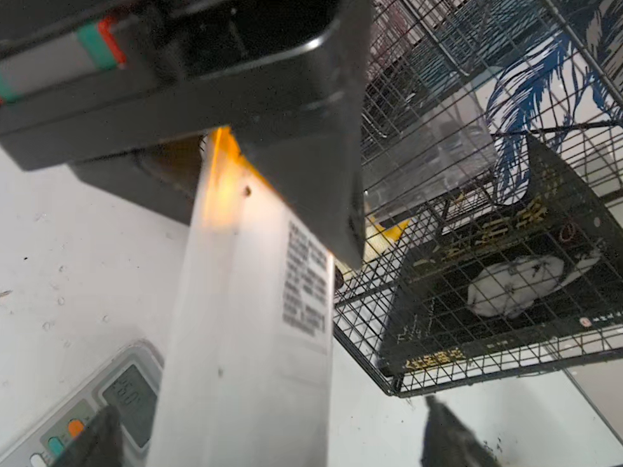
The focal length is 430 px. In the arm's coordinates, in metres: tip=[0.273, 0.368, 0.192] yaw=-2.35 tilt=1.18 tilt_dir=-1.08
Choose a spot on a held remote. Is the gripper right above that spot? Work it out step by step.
Held remote: pixel (248, 334)
Going straight down, the gripper lands at: (272, 424)
Gap right in the picture ≈ -0.019 m
Gap up in the picture ≈ 0.011 m
Picture right, in the arm's axes = (cos(yaw), sin(yaw)) = (cos(-2.35), sin(-2.35)) = (-0.703, -0.711)
Picture up, in the arm's axes = (-sin(yaw), cos(yaw)) = (0.711, -0.703)
Move = gap right × picture right + gap up × picture up = -0.019 × (-0.703, -0.711) + 0.011 × (0.711, -0.703) = (0.021, 0.006) m
New position = tip + move = (0.273, 0.368) + (0.021, 0.006) = (0.294, 0.374) m
Distance to move = √(0.021² + 0.006²) = 0.022 m
Lined up (within 0.02 m)? 0.022 ≥ 0.02, so no
